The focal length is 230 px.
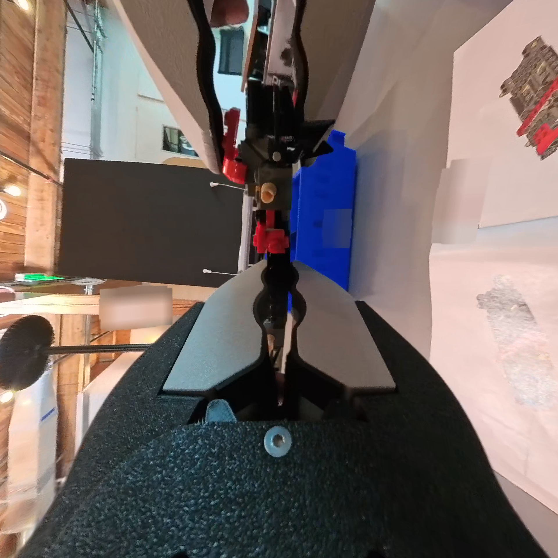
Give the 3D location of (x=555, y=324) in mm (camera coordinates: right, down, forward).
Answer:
(181, 30, 153)

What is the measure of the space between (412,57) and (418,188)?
174 millimetres

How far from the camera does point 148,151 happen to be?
4.190 m

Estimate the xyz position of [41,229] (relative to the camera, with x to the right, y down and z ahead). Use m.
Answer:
(-3.376, -0.707, 3.322)

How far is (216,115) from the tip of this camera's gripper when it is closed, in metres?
0.081

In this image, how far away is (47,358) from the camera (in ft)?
4.706

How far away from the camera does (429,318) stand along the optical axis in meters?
0.247

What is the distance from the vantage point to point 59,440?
12.558 feet

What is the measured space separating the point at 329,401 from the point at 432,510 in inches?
1.19

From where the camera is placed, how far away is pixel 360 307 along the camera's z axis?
0.091 metres

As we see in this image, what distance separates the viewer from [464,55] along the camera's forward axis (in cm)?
22.5

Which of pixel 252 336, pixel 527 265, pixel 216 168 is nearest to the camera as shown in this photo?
pixel 252 336

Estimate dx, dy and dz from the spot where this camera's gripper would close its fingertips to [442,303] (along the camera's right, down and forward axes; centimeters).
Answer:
(16.0, 3.2, 8.5)

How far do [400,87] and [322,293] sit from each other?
1.194ft

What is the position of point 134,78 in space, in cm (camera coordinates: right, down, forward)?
(-249.8, -346.5, 403.6)

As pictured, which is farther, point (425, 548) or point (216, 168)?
point (216, 168)

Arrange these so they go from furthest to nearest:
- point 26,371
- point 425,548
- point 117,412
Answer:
point 26,371 > point 117,412 > point 425,548

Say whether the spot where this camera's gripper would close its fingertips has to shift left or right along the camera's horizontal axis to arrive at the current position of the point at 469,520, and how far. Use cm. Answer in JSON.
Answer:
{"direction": "right", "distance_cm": 3.2}

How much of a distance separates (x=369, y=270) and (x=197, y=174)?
463mm

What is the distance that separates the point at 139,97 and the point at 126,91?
7.84 inches

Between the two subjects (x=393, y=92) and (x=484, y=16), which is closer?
(x=484, y=16)

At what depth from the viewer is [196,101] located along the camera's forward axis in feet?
0.272

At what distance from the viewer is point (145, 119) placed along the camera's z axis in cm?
413.0

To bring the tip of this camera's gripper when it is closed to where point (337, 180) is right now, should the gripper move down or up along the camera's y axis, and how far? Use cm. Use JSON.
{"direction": "up", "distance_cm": 15.2}

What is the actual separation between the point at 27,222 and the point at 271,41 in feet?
14.727

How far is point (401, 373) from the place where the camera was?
67mm

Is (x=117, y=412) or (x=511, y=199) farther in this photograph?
(x=511, y=199)
